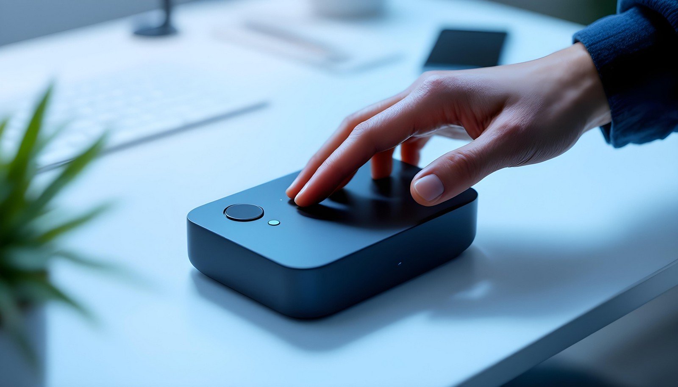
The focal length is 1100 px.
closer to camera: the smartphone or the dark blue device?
the dark blue device
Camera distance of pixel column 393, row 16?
109 centimeters
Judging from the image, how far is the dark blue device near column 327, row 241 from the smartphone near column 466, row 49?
40 centimeters
